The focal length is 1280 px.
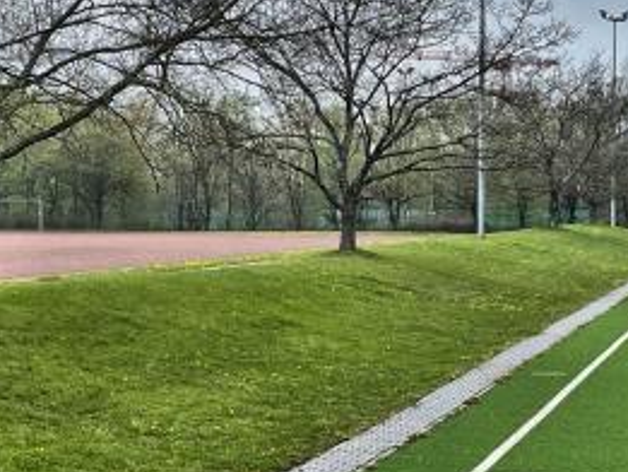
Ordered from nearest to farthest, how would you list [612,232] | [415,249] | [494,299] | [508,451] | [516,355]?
[508,451]
[516,355]
[494,299]
[415,249]
[612,232]

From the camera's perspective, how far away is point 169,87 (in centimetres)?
1769

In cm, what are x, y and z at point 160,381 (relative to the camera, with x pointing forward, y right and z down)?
(1630, -197, 186)

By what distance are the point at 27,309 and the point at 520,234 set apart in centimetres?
3763

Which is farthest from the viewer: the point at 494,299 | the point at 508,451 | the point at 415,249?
the point at 415,249

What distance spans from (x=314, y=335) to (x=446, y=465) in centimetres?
967

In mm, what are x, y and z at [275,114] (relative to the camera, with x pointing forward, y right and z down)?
(34725, -1050, -3304)

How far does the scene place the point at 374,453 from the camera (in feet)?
40.5

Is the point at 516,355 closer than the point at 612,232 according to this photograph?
Yes

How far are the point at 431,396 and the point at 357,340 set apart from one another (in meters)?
5.37

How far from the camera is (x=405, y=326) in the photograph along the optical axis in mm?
24232

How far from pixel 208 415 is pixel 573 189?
5523 centimetres

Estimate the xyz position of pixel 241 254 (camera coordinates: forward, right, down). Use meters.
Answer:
(40.48, -2.29, 0.57)

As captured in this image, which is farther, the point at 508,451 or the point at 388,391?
the point at 388,391

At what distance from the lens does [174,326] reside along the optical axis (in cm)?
1958

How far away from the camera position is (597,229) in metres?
67.7

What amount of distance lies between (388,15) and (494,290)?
24.6 ft

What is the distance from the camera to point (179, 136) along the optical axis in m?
18.3

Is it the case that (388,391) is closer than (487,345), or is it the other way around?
(388,391)

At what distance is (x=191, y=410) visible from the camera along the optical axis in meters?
14.8

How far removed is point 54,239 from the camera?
65194 millimetres

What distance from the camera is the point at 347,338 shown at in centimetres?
2180

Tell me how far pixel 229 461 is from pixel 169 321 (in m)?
7.66
